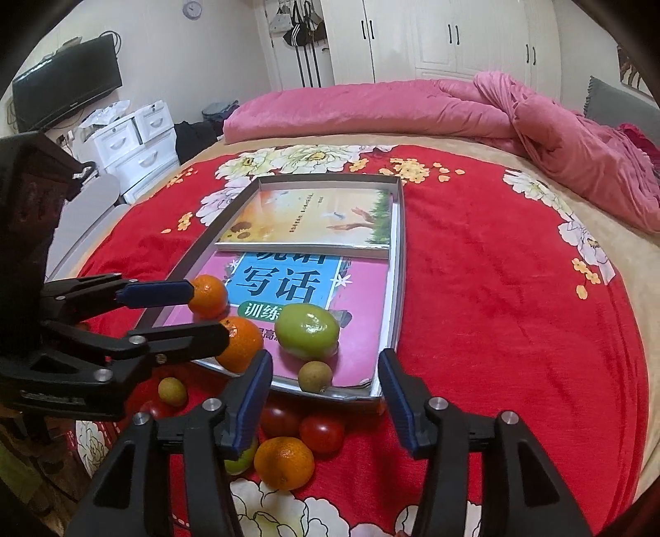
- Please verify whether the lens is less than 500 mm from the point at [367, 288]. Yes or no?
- yes
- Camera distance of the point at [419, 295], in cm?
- 21.4 cm
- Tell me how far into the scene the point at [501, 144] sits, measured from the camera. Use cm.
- 49.8 cm
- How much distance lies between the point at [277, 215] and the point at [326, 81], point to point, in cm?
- 321.0 cm
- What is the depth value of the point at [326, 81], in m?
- 2.359 m
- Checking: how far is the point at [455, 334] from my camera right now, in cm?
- 18.3 cm
